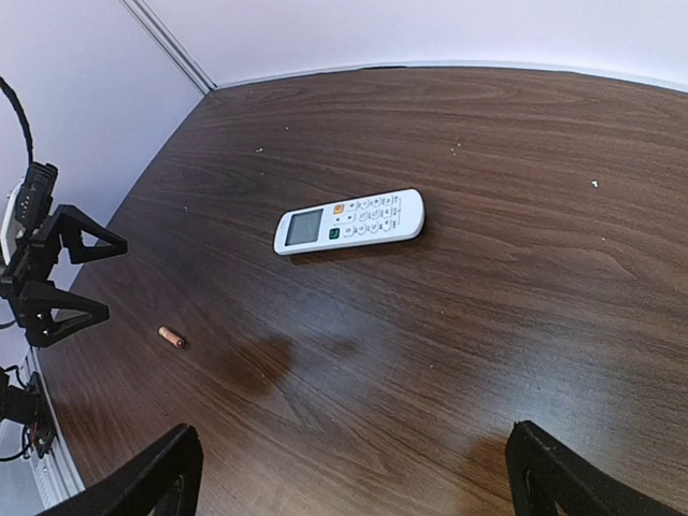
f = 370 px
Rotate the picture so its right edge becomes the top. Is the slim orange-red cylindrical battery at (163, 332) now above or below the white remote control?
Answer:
below
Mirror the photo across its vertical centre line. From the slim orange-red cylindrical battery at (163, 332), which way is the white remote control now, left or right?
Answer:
left
